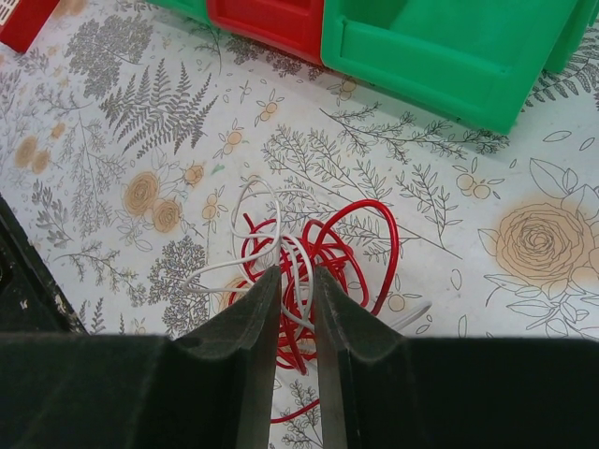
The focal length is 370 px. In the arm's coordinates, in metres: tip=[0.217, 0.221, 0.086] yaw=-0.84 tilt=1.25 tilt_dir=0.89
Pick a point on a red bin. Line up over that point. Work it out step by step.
Red bin: pixel (287, 25)
Going straight down, the gripper lands at: (351, 300)
Offset right in the picture ≈ -0.021 m
Offset up in the picture ≈ 0.172 m
Picture right, in the arm's axes = (cos(yaw), sin(yaw)) = (cos(-0.84), sin(-0.84)) = (0.667, -0.745)
Picture up, in the arm's axes = (-sin(yaw), cos(yaw)) = (0.745, 0.667)
Move = offset right × picture right + offset up × picture up = -0.021 × (0.667, -0.745) + 0.172 × (0.745, 0.667) = (0.114, 0.130) m
Target = tip + move = (0.217, 0.221) + (0.114, 0.130) = (0.331, 0.351) m
Length of the move = √(0.114² + 0.130²) = 0.173 m
Lined up to begin with (within 0.02 m)? 0.173 ≥ 0.02, so no
